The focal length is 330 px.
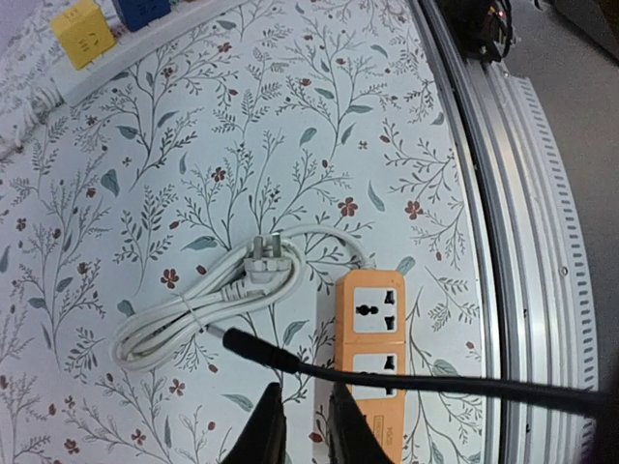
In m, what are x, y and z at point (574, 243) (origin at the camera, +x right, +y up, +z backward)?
(0.311, -0.019, -0.298)

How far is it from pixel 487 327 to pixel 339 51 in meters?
0.349

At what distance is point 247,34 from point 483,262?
0.384 meters

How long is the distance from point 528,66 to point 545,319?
0.378 meters

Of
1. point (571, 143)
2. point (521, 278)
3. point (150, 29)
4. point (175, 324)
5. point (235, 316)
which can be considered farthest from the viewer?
point (571, 143)

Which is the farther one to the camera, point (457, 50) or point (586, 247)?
point (457, 50)

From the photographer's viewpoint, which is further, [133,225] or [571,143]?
[571,143]

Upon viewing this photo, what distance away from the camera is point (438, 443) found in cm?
23.0

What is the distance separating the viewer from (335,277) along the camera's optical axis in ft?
0.897

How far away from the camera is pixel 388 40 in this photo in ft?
1.232

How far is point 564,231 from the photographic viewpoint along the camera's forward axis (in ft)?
0.988

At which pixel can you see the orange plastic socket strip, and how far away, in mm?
[372, 324], 232 mm

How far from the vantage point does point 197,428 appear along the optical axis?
22.5 cm

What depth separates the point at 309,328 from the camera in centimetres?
25.9

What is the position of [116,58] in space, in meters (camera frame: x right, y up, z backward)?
(-0.226, 0.200, -0.313)

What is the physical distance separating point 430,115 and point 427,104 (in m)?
0.015

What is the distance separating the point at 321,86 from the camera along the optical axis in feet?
1.113

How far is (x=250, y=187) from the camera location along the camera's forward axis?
0.968ft
